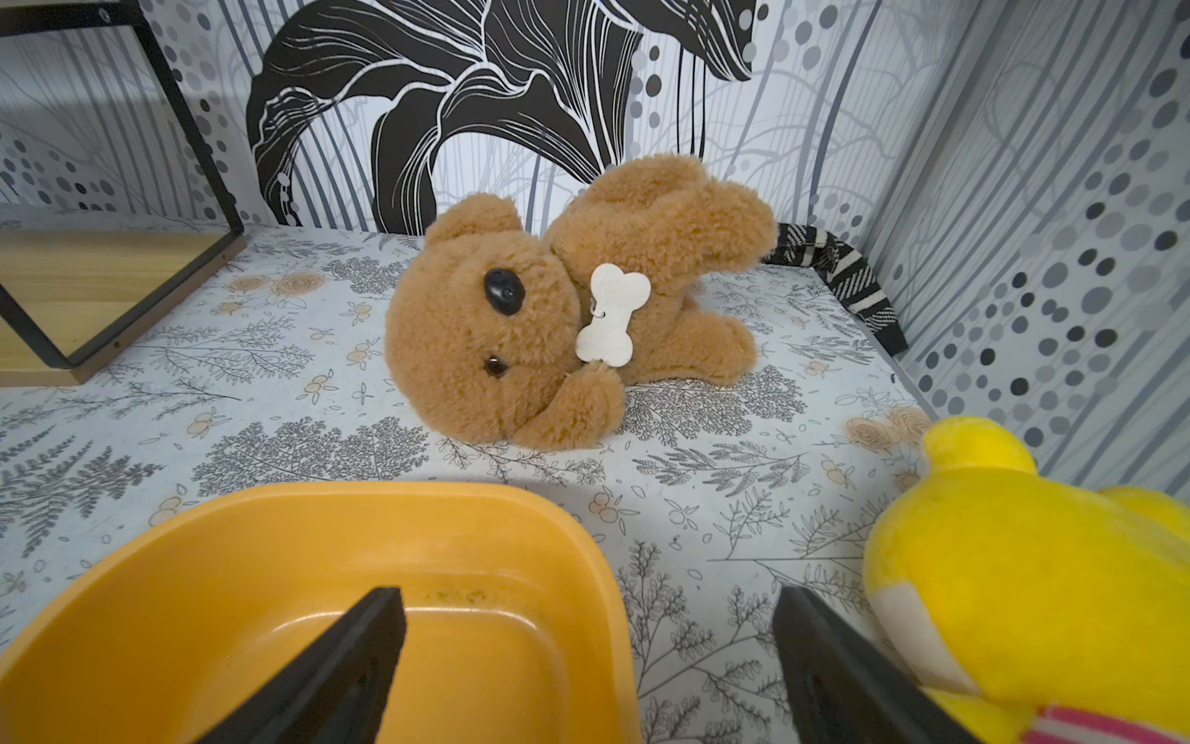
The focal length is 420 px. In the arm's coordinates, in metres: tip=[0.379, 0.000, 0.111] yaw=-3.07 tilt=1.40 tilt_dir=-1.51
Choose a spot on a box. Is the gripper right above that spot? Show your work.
Box: pixel (257, 568)
Going straight down, the gripper lands at: (572, 736)
Offset right in the image ≈ -0.120 m
Offset up in the image ≈ 0.036 m
Image right, in the arm's axes = (cos(yaw), sin(yaw)) = (cos(-3.07), sin(-3.07)) = (-0.997, -0.072)
Image up, in the arm's axes = (-sin(yaw), cos(yaw)) = (0.072, -0.997)
Move = offset right × image right + offset up × image up = -0.120 × (-0.997, -0.072) + 0.036 × (0.072, -0.997) = (0.122, -0.027) m
Target = tip + move = (0.379, 0.000) + (0.122, -0.027) = (0.501, -0.027) m
Length of the move = √(0.122² + (-0.027)²) = 0.125 m
Lined up (within 0.02 m)? 0.125 ≥ 0.02, so no
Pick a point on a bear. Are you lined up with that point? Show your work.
Bear: pixel (476, 360)
Going straight down, the gripper lands at: (572, 736)
Offset right in the image ≈ -0.055 m
Offset up in the image ≈ 0.118 m
Image right, in the arm's axes = (cos(yaw), sin(yaw)) = (cos(-3.07), sin(-3.07)) = (-0.997, -0.072)
Image up, in the arm's axes = (-sin(yaw), cos(yaw)) = (0.072, -0.997)
Move = offset right × image right + offset up × image up = -0.055 × (-0.997, -0.072) + 0.118 × (0.072, -0.997) = (0.063, -0.114) m
Target = tip + move = (0.379, 0.000) + (0.063, -0.114) = (0.442, -0.114) m
Length of the move = √(0.063² + (-0.114)²) = 0.130 m
Lined up (within 0.02 m)? 0.130 ≥ 0.02, so no
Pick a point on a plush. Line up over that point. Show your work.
Plush: pixel (1031, 579)
Going straight down, the gripper lands at: (572, 736)
Offset right in the image ≈ 0.143 m
Offset up in the image ≈ 0.026 m
Image right, in the arm's axes = (cos(yaw), sin(yaw)) = (cos(-3.07), sin(-3.07)) = (-0.997, -0.072)
Image up, in the arm's axes = (-sin(yaw), cos(yaw)) = (0.072, -0.997)
Move = offset right × image right + offset up × image up = 0.143 × (-0.997, -0.072) + 0.026 × (0.072, -0.997) = (-0.141, -0.036) m
Target = tip + move = (0.379, 0.000) + (-0.141, -0.036) = (0.238, -0.036) m
Length of the move = √((-0.141)² + (-0.036)²) = 0.146 m
Already lined up (within 0.02 m)? 0.146 ≥ 0.02, so no
